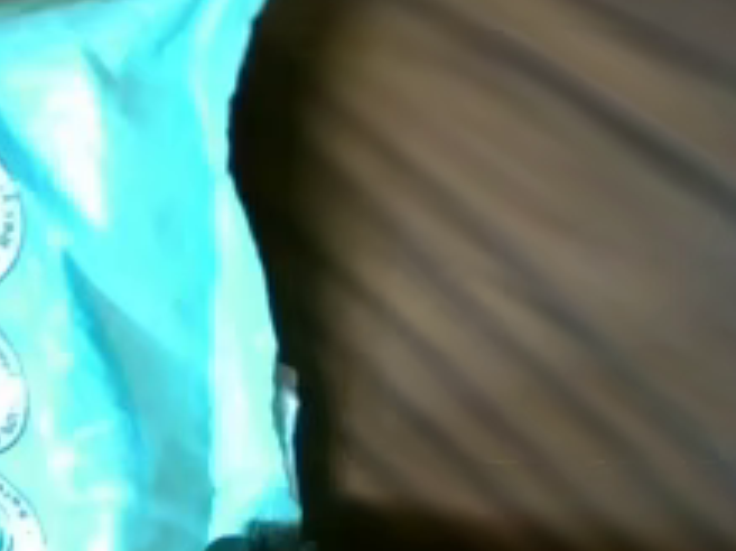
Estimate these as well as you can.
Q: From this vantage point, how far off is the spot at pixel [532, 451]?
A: The depth is 88 mm.
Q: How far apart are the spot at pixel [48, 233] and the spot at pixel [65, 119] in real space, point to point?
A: The distance is about 10 mm.
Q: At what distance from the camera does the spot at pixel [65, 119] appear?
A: Approximately 90 mm.
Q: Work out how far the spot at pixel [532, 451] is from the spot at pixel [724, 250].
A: ~22 mm
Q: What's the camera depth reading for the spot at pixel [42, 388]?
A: Roughly 91 mm.
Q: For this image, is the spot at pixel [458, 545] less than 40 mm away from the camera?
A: No
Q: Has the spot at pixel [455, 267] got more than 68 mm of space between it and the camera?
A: Yes
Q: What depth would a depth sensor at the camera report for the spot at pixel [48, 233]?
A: Roughly 89 mm from the viewpoint.
